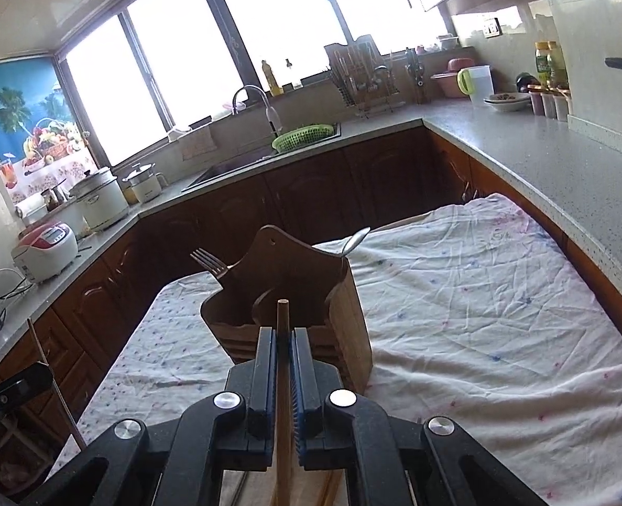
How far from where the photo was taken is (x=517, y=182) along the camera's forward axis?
0.469m

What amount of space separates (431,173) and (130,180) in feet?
4.806

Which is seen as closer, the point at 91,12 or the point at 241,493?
the point at 241,493

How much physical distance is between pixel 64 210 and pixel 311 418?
6.306ft

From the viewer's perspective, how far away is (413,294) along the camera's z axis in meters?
0.405

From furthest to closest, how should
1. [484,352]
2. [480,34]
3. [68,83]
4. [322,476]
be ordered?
[68,83]
[480,34]
[484,352]
[322,476]

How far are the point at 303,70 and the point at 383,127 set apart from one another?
78.6cm

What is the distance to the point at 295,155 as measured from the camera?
1207mm

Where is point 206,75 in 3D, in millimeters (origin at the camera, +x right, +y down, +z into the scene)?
(-602, -1066, 1643)

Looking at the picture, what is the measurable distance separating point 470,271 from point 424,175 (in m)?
0.880

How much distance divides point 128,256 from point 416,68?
5.246ft

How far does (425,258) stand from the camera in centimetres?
45.8

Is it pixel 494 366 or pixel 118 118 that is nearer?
pixel 494 366

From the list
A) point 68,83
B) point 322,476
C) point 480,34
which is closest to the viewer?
point 322,476

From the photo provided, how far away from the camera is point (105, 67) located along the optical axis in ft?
5.215

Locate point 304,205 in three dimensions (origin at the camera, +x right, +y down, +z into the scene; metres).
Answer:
(-0.024, -0.193, 1.302)

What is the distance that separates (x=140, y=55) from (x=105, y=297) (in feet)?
5.026

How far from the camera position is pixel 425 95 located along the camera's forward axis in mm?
1339

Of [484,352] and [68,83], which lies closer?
[484,352]

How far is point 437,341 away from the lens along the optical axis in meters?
0.327

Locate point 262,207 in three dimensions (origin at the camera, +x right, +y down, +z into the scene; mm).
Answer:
(-199, -190, 1325)

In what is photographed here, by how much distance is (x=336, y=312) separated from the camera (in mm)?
253

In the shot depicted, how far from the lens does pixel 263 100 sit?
1.518 meters
